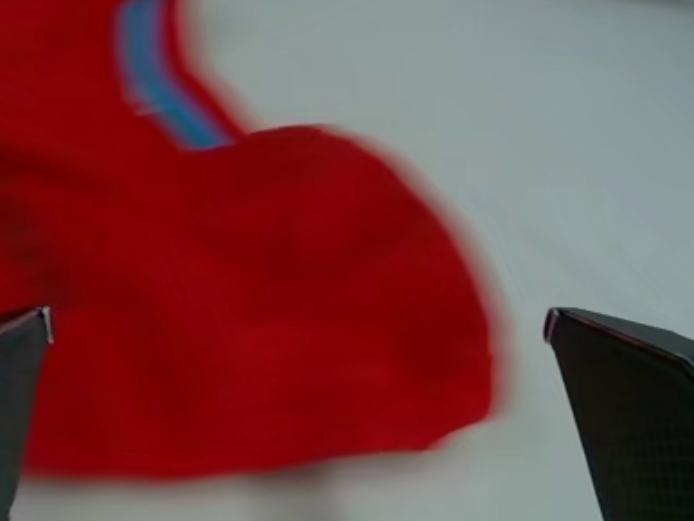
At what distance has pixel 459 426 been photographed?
173 mm

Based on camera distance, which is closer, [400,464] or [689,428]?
[689,428]

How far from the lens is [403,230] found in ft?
0.687

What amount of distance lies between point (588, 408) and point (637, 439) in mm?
13

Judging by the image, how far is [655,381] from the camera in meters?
0.079

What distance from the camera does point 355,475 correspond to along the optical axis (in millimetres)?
161

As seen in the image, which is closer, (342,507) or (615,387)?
(615,387)

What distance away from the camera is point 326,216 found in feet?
0.676

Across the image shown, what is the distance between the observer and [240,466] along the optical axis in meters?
0.156

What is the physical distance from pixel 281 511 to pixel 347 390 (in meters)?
0.034

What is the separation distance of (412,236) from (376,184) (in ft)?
0.078

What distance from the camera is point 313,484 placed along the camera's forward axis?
158 millimetres

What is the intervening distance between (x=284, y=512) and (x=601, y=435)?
83 millimetres

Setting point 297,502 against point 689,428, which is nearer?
point 689,428

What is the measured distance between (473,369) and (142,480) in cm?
8.8

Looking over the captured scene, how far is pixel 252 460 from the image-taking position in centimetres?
15.7

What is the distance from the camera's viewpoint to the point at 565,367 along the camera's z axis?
4.03 inches

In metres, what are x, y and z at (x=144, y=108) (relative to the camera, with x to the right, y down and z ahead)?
(-0.071, -0.054, 0.243)

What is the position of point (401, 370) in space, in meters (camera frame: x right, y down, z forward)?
(0.013, 0.028, 0.181)

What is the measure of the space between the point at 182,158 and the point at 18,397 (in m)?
0.152

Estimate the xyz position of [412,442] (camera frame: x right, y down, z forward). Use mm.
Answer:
(15, 43, 168)
